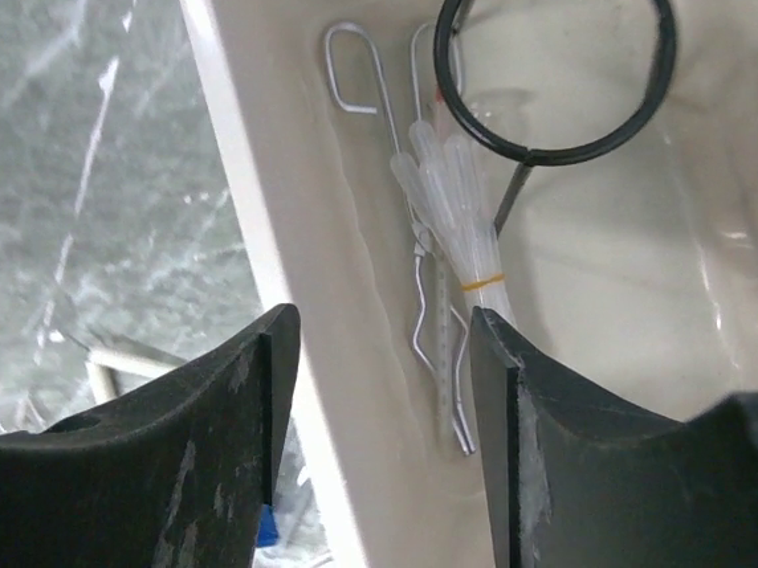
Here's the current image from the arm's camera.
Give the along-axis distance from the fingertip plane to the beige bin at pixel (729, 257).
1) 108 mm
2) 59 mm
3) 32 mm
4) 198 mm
1)
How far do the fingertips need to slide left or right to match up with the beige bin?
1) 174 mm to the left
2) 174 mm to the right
2)
